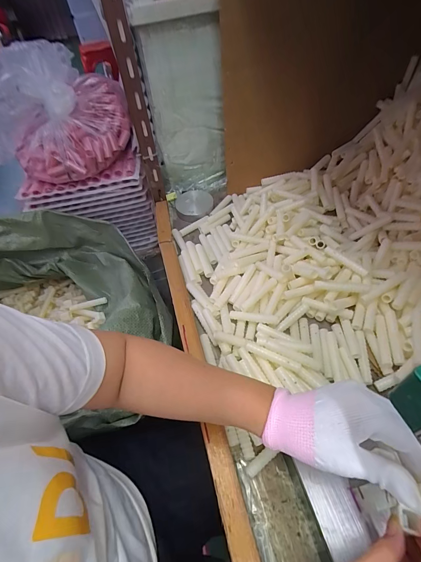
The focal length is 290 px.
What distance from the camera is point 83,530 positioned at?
23.1cm

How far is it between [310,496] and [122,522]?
0.213 meters

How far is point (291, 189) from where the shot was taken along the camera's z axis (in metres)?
0.642

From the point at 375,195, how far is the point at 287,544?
613 mm

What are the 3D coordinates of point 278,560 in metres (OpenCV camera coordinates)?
(0.071, 0.292, 0.306)

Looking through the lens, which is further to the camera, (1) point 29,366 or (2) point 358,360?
(2) point 358,360

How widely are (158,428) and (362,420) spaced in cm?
34.1

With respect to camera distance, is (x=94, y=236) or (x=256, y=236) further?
(x=94, y=236)

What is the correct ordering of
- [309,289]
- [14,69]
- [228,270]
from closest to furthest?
[309,289]
[228,270]
[14,69]

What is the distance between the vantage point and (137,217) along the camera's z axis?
82.8 centimetres

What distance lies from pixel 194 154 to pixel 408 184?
45.3 centimetres

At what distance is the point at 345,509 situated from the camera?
29.1 centimetres

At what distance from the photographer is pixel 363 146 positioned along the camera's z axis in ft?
2.170

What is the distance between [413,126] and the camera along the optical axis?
59.2 cm

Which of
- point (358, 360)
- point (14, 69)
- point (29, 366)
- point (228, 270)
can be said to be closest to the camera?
point (29, 366)

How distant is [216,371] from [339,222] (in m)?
0.439

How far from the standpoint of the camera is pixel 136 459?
0.424 m

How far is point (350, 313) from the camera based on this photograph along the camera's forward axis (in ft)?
1.492

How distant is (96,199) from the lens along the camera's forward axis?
0.753m

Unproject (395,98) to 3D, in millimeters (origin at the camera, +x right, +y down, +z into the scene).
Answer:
(392, -388, 621)

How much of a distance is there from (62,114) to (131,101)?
0.903ft

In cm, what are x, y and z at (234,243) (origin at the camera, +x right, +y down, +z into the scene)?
(4.7, -7.4, 57.3)

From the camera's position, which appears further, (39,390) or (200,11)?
(200,11)
